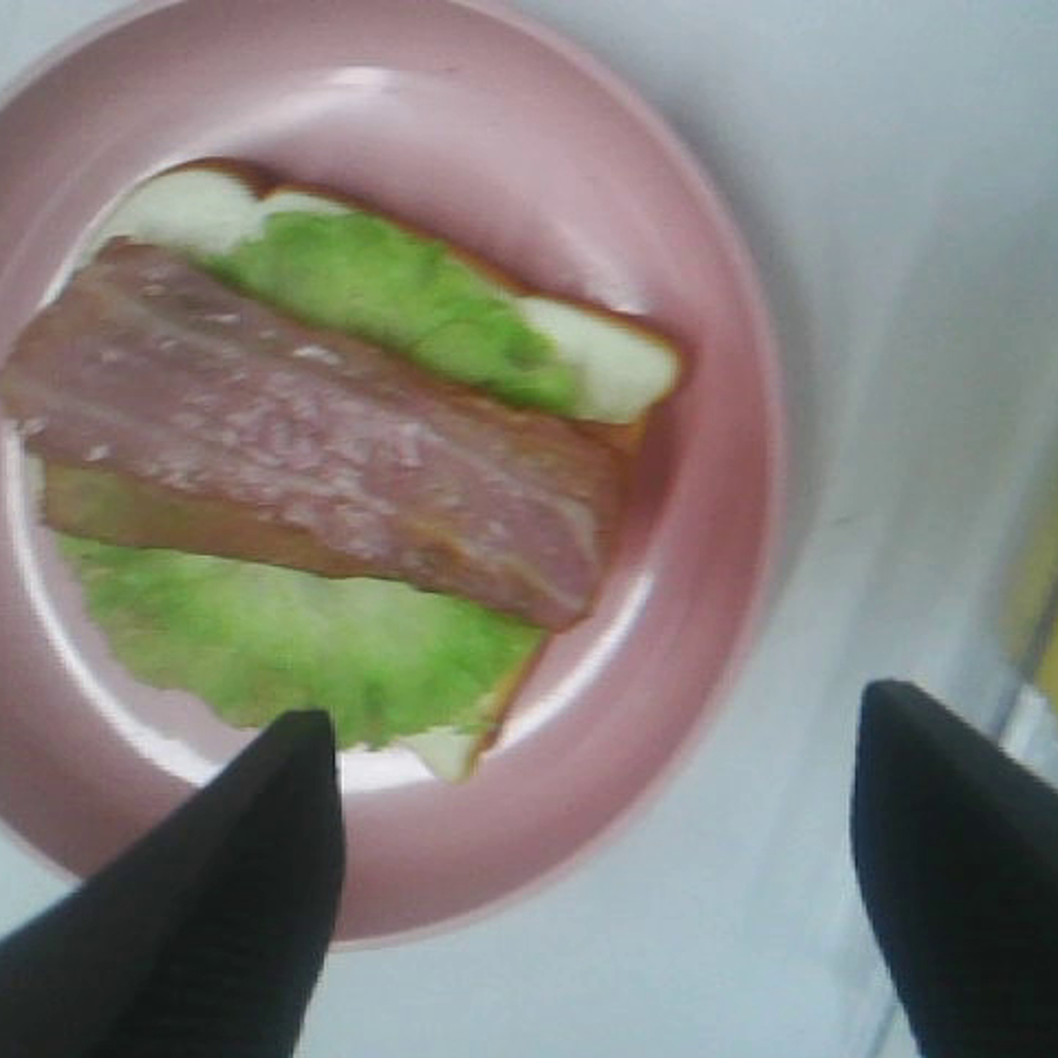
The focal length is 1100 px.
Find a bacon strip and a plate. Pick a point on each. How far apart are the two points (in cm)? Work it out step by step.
Bacon strip: at (289, 446), depth ≈ 23.6 cm
Plate: at (455, 115), depth ≈ 24.4 cm
Difference across the image ≈ 8.1 cm
Depth difference = 24.4 − 23.6 = 0.8 cm
Straight-line distance = √(difference across the image² + depth difference²) = √(8.1² + 0.8²) = 8.1 cm
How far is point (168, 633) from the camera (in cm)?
24.7
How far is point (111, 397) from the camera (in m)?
0.235
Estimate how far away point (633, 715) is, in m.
0.250
